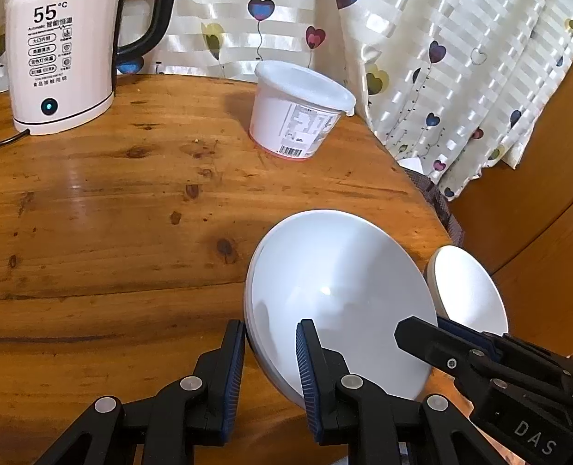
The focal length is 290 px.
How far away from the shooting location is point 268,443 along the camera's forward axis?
0.138 m

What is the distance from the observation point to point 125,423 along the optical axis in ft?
0.181

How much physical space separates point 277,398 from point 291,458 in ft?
0.140

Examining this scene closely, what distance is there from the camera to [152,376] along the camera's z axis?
0.456 feet

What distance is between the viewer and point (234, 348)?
9.6 cm

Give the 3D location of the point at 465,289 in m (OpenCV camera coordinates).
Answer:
(0.179, 0.052, 0.238)

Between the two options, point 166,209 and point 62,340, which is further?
point 166,209

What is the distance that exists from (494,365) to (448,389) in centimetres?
15.8

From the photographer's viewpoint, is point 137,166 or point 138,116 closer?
point 137,166

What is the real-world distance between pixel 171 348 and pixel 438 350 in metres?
0.152

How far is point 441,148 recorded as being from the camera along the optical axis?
0.784 metres

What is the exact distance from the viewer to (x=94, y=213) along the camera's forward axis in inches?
7.50

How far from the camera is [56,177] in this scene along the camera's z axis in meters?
0.195

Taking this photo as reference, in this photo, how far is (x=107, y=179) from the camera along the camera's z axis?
0.216 m

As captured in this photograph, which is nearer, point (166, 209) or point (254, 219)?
point (166, 209)

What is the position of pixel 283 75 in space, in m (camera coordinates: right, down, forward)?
(0.000, -0.170, 0.273)

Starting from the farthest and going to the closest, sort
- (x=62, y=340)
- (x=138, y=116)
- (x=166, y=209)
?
1. (x=138, y=116)
2. (x=166, y=209)
3. (x=62, y=340)

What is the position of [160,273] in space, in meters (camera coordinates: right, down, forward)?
(-0.088, 0.028, 0.183)

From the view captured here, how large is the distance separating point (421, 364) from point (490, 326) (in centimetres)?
14.0

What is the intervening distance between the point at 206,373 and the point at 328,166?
30.7 cm

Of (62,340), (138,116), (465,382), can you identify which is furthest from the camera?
(138,116)

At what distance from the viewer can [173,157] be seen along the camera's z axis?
0.262 meters

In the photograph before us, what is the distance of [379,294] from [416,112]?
74.2 centimetres
